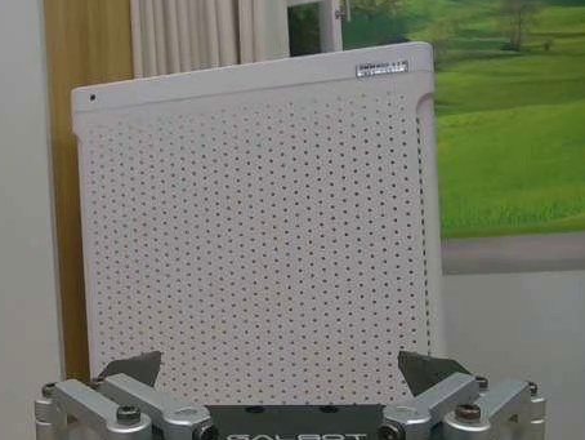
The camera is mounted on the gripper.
The point at [495, 185]: more than 800 millimeters from the lens or not?
A. No B. Yes
B
Measure the straight-line distance from the point at [519, 103] to the point at [495, 185].
A. 185 millimeters B. 132 millimeters
A
the camera and the point at [336, 69] more than 300 millimeters apart?
A. No B. Yes
B
Which has more distance from the camera: the point at [126, 275] or the point at [66, 111]?
A. the point at [66, 111] B. the point at [126, 275]
A
Distance of the point at [519, 103] from camera < 550 millimeters?
A. No B. Yes
A
If I'm looking through this camera, how far away is the point at [479, 56]?
A. 2061 millimeters B. 1185 millimeters
B
What distance separates the point at [156, 85] from the camera?
A. 758 millimeters B. 451 millimeters
A
